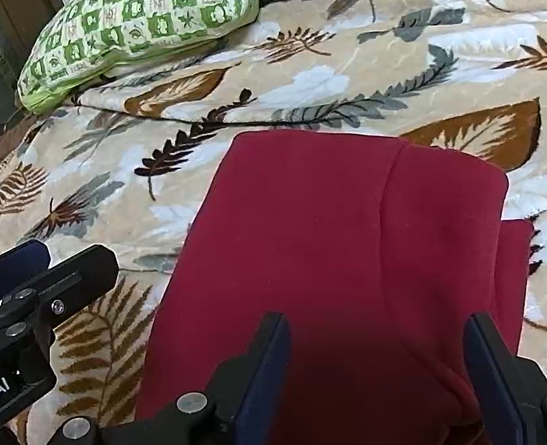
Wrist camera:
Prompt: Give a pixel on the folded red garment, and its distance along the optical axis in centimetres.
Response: (x=341, y=306), 18.8 cm

